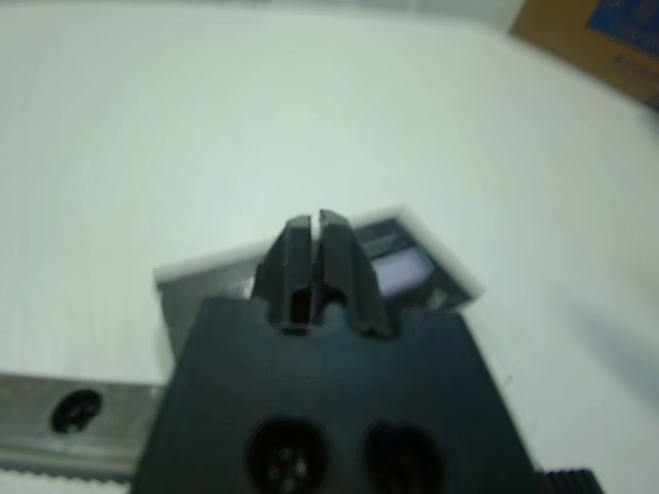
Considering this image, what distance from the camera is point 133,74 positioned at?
0.748 feet

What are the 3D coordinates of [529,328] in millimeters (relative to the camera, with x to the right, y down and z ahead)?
(92, 38, 146)

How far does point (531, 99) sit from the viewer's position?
395 mm

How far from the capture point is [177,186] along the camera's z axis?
0.16 m

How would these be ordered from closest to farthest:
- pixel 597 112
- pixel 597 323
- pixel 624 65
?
pixel 597 323 → pixel 597 112 → pixel 624 65

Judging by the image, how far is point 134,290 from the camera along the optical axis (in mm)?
114

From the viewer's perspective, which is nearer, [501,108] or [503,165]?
[503,165]

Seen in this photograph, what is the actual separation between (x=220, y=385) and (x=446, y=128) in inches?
11.61

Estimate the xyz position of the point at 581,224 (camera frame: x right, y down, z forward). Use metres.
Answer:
(0.174, -0.016, 0.219)

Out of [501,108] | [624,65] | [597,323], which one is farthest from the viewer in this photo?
[624,65]

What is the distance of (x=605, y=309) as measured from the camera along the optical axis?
166 mm

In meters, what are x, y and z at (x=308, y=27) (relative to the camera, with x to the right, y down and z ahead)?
(-0.028, -0.295, 0.408)

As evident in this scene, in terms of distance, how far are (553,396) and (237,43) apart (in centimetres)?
38.4

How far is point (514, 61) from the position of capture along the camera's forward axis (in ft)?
1.71

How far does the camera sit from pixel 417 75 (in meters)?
0.37

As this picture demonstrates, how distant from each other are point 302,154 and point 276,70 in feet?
0.47

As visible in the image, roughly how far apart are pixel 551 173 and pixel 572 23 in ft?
6.49

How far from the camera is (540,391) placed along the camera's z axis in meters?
0.12

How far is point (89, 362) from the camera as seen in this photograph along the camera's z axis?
93 millimetres

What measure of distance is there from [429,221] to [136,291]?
155 millimetres

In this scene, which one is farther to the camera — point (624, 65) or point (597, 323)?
point (624, 65)

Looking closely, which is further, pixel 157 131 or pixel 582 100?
pixel 582 100

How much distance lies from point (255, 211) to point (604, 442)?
176 mm
